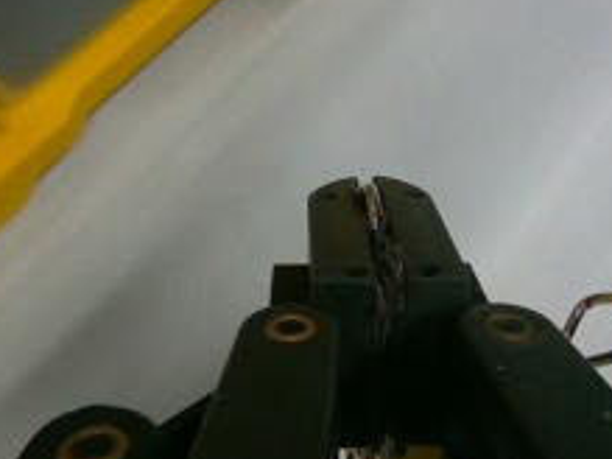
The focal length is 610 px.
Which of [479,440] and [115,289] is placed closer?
[479,440]

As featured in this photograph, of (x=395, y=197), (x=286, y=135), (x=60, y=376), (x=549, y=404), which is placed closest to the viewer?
(x=549, y=404)

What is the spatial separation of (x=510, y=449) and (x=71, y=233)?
0.544 ft

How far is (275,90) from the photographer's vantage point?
0.218 metres

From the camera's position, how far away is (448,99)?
225 millimetres

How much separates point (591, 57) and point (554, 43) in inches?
0.61

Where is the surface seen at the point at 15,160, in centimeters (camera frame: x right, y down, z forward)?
(-8.5, -2.0, 17.7)

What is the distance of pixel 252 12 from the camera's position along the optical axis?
0.227 m

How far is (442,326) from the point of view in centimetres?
8.3

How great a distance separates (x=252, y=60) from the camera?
221 millimetres

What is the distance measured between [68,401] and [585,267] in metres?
0.175

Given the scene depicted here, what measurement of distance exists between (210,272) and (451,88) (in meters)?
0.112

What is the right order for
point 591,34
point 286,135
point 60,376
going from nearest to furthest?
point 60,376 < point 286,135 < point 591,34

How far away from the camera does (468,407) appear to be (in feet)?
0.251

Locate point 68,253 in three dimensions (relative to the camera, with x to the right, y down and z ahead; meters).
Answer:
(-0.076, 0.007, 0.193)

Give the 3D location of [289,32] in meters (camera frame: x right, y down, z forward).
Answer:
(-0.006, -0.074, 0.226)

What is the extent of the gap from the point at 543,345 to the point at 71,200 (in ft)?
0.543

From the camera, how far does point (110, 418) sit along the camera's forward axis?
0.207 feet

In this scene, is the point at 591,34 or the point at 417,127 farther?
the point at 591,34

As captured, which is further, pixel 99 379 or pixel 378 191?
pixel 99 379

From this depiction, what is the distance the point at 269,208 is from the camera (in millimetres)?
205

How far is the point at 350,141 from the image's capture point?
216mm
